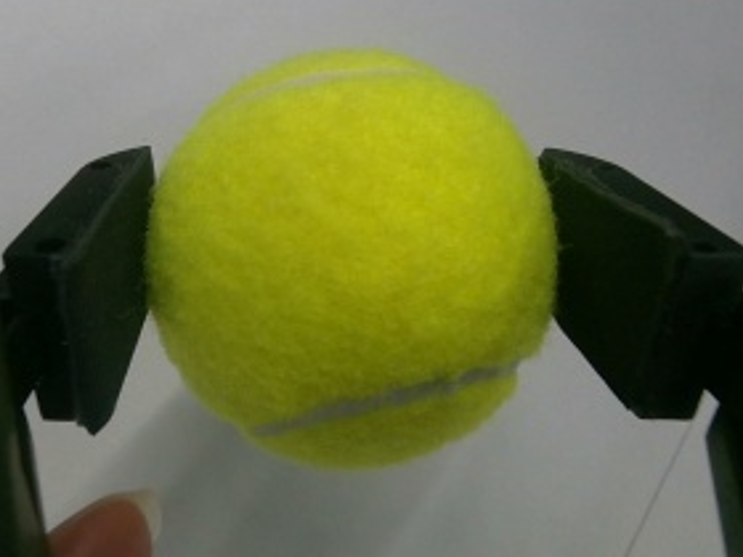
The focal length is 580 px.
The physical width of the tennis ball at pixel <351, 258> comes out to 6.6 cm.
